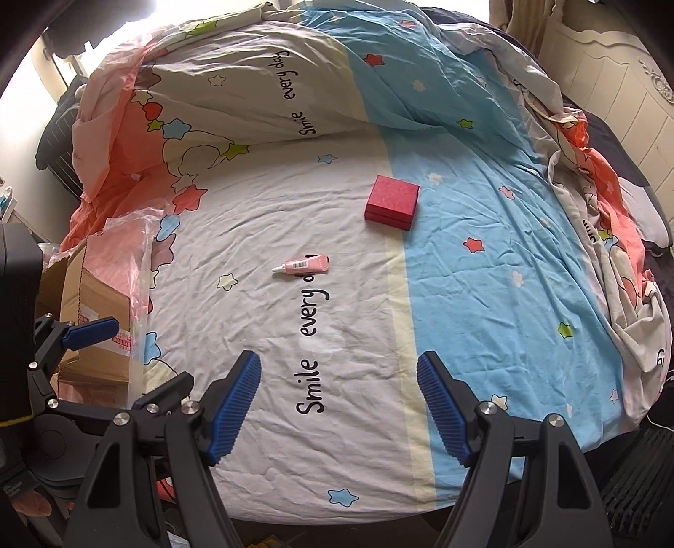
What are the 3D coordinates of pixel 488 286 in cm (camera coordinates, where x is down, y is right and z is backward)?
(-0.2, 21.3, -32.3)

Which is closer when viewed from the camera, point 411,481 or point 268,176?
point 411,481

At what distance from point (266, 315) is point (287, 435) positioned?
0.16 metres

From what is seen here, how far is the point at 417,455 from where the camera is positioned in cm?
24.9

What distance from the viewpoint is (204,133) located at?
416 millimetres

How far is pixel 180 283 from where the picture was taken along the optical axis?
36.0 centimetres

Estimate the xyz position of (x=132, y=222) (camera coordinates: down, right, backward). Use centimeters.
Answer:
(-12.2, -38.3, -35.9)

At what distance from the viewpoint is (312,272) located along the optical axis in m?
0.35

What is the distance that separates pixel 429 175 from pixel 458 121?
16.3 cm

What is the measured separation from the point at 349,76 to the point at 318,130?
12.8 centimetres

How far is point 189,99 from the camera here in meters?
0.34

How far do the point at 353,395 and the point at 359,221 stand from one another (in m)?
0.24

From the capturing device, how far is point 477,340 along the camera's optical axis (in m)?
0.30

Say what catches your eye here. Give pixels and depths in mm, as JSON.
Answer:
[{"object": "quilt", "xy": [236, 84], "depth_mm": 342}, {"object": "bedsheet", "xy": [261, 337], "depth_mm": 318}]

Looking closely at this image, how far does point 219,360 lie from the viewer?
12.17 inches

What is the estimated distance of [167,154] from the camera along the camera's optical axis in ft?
1.45

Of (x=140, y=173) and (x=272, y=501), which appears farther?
(x=140, y=173)

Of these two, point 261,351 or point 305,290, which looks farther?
point 305,290
